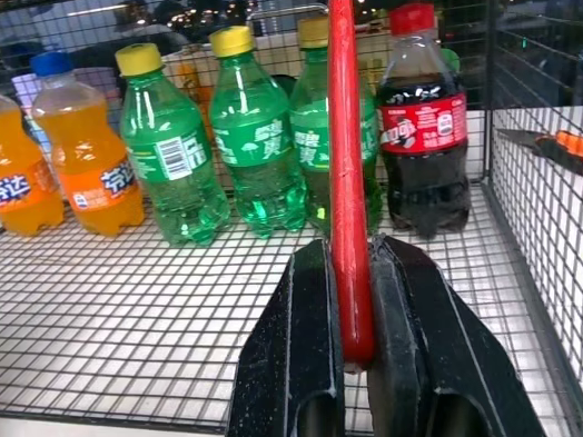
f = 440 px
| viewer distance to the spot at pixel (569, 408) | 7 inches |
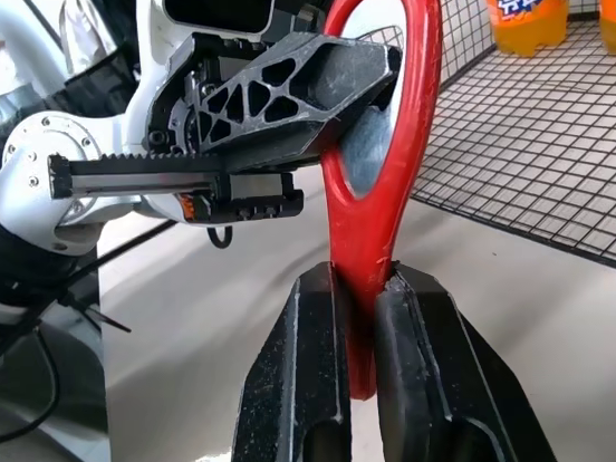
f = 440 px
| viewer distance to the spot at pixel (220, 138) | 5 inches |
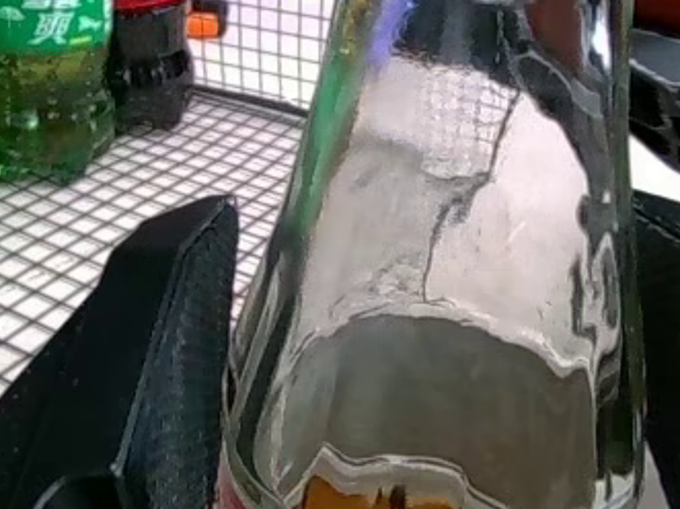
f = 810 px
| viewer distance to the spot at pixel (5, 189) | 14 inches |
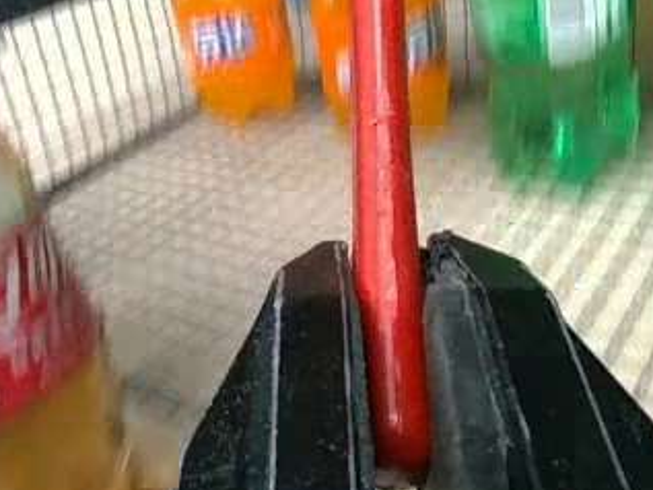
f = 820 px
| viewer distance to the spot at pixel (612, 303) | 11 inches |
